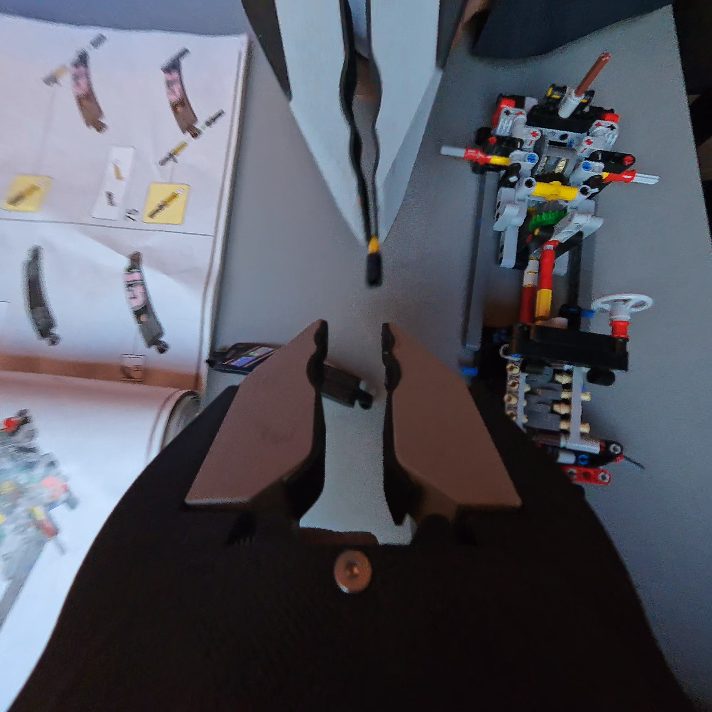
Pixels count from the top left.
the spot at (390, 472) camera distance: 74 mm
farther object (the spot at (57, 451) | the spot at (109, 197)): The spot at (109, 197)
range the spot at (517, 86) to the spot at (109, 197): 292 mm
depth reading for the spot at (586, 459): 162 mm
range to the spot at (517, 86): 221 mm
